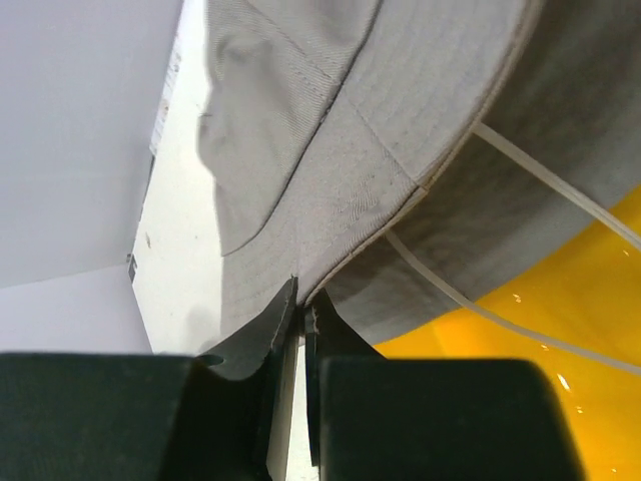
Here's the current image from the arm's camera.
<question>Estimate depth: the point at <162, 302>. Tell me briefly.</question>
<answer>I'd estimate 750 mm.</answer>
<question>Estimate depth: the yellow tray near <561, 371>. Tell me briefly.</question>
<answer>I'd estimate 180 mm.</answer>
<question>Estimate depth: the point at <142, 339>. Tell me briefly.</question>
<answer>I'd estimate 962 mm.</answer>
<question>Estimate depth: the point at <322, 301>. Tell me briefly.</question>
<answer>I'd estimate 118 mm.</answer>
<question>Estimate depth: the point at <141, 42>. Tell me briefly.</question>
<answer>I'd estimate 490 mm.</answer>
